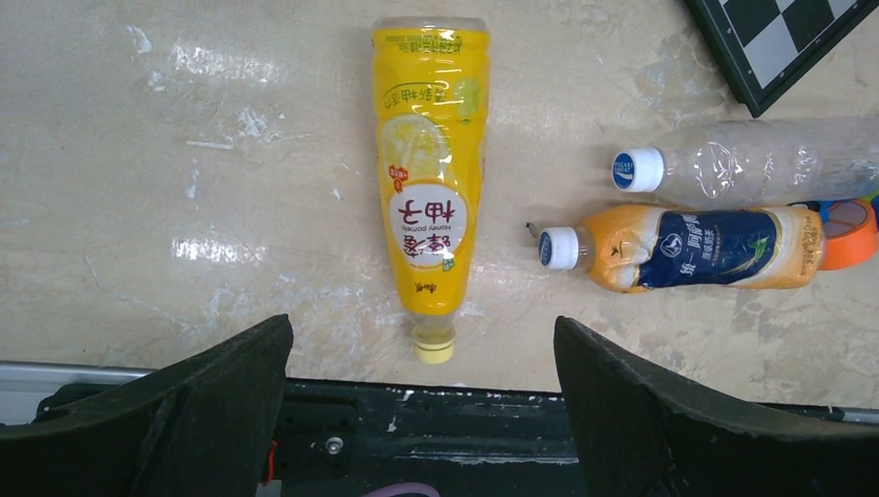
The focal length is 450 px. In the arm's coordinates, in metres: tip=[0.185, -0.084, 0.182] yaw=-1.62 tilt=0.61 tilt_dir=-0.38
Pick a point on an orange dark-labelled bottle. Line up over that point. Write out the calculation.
Orange dark-labelled bottle: at (684, 249)
Going straight down, the gripper lands at: (381, 233)
Offset right in the image ≈ 0.209 m
Offset up in the image ≈ -0.015 m
Image right, in the arm's axes = (cos(yaw), sin(yaw)) = (cos(-1.62), sin(-1.62)) = (-0.049, -0.999)
Image up, in the arm's axes = (-sin(yaw), cos(yaw)) = (0.999, -0.049)
Move = offset right × image right + offset up × image up = 0.209 × (-0.049, -0.999) + (-0.015) × (0.999, -0.049) = (-0.025, -0.208) m
Goal = tip + move = (0.185, -0.084) + (-0.025, -0.208) = (0.160, -0.292) m
Distance to move = √((-0.025)² + (-0.208)²) = 0.209 m
Lined up before the move (within 0.02 m)? 0.209 ≥ 0.02, so no
